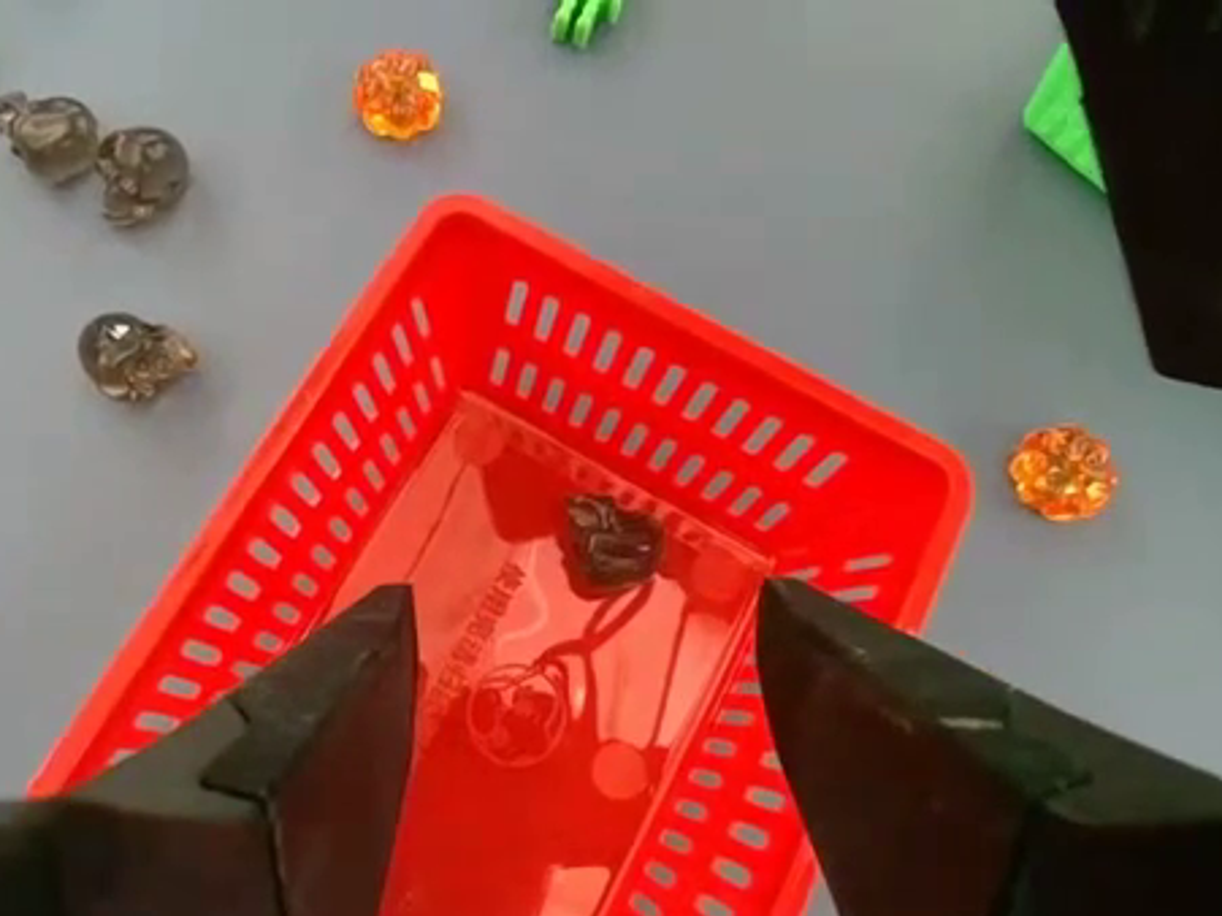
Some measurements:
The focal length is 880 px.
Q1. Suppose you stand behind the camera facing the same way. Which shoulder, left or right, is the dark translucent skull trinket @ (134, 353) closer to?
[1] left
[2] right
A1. [1]

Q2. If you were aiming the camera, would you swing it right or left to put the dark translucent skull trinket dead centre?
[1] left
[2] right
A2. [1]

